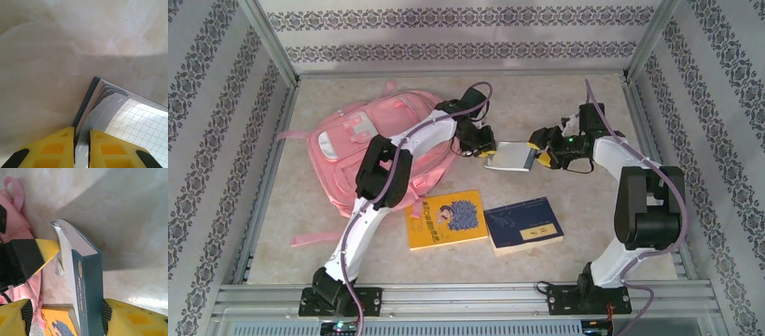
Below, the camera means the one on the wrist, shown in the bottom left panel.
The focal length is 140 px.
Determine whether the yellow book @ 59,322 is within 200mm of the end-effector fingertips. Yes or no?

no

